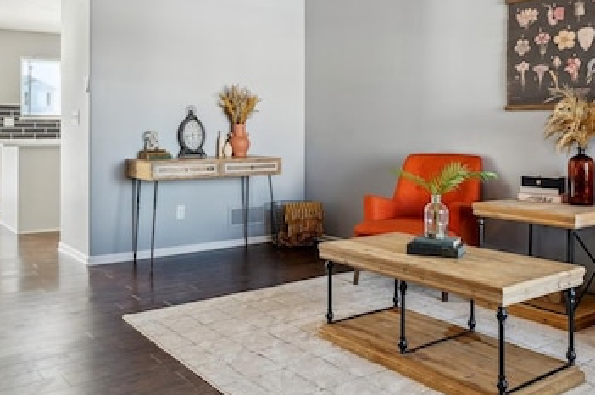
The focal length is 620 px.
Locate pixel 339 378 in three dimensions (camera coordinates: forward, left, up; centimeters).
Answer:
(269, -18, -75)

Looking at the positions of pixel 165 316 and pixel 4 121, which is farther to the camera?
pixel 4 121

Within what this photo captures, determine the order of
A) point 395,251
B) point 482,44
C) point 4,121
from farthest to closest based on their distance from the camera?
point 4,121, point 482,44, point 395,251

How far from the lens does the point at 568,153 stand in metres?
3.86

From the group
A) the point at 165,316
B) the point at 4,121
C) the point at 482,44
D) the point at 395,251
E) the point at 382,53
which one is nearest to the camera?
the point at 395,251

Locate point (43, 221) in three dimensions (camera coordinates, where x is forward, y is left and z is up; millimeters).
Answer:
(6475, 2623, -232)

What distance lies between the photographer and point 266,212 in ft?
19.2

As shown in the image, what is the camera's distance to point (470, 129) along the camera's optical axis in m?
4.48

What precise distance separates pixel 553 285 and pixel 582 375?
450mm

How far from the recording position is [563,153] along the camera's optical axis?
388 cm

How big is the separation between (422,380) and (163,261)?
285 centimetres

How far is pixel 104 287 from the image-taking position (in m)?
4.19

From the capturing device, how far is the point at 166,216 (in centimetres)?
524

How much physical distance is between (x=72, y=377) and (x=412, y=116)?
126 inches

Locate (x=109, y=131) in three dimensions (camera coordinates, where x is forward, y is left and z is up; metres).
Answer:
(4.88, 1.49, 0.53)

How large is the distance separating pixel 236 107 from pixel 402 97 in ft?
4.81

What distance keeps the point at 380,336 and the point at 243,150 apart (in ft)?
8.99

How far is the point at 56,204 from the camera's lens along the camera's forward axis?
6.57 m

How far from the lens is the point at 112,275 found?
453cm

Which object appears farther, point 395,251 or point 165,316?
point 165,316

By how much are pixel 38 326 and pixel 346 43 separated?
345cm

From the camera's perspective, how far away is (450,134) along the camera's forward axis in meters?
4.63

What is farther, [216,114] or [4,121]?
[4,121]
